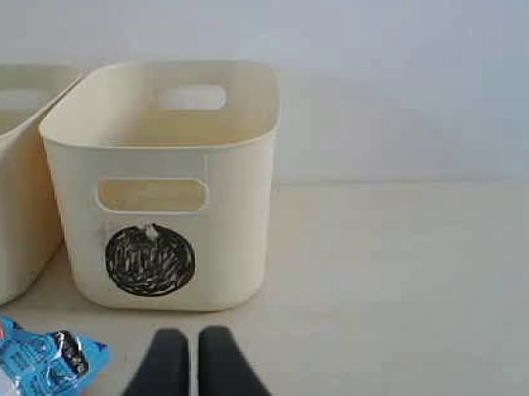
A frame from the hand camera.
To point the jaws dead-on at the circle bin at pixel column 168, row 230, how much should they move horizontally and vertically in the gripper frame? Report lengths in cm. Move 1.6 cm left and 10.2 cm down.
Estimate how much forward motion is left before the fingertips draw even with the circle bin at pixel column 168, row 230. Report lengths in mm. Estimated 310 mm.
